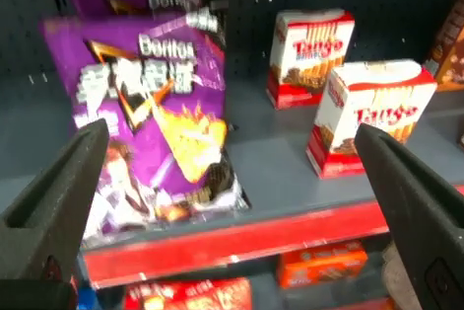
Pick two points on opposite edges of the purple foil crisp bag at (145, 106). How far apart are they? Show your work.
Real size: about 21.8 cm
Edge pixels: (128, 17), (169, 224)
Apparent size = sqrt((169 - 128)^2 + (224 - 17)^2) = 211 px
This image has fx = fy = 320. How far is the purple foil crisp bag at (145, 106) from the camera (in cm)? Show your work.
Depth = focal length * real size / apparent size = 320 * 21.8 / 211 = 33.1 cm
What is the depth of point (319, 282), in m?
0.732
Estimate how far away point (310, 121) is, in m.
0.495
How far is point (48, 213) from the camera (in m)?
0.081
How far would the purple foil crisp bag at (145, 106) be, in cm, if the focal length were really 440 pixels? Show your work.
Depth = focal length * real size / apparent size = 440 * 21.8 / 211 = 45.5 cm
